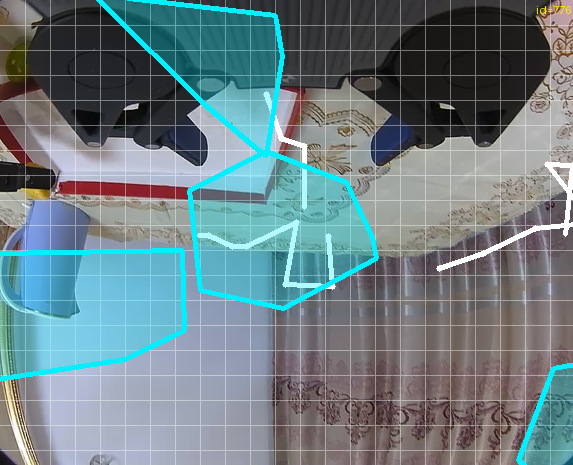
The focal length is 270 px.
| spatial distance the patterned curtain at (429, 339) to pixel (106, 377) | 49.6 inches. |
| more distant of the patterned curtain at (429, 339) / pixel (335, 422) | Pixel (335, 422). |
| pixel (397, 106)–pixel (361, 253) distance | 25.8 inches. |
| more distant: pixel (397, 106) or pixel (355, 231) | Pixel (355, 231). |
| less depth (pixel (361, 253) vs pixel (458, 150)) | Pixel (458, 150). |
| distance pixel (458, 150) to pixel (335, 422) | 44.6 inches. |
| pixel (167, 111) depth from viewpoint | 2.7 inches. |
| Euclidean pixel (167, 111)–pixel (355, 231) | 19.7 inches. |
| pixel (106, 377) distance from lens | 30.7 inches. |
